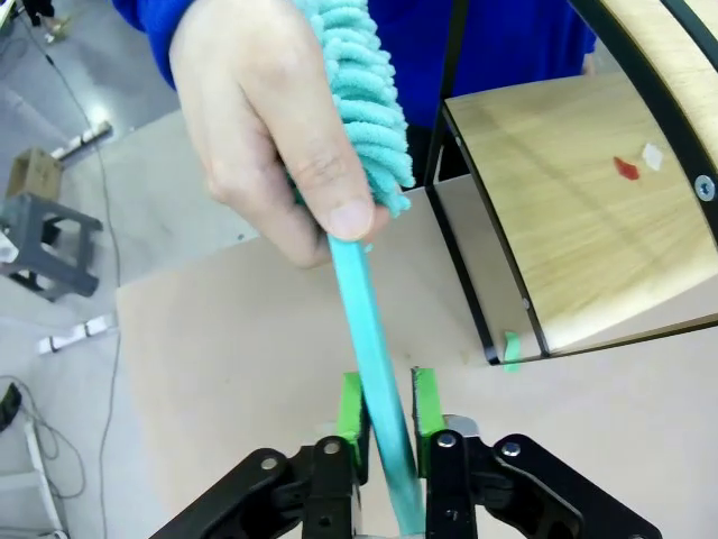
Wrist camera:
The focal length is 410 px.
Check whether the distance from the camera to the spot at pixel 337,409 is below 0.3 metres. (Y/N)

N

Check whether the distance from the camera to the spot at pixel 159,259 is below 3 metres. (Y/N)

Y

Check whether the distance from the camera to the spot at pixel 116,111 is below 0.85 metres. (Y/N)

N

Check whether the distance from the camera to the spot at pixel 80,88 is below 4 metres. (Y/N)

Y

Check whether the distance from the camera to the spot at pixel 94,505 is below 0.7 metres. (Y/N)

N

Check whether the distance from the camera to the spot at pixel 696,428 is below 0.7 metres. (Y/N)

Y

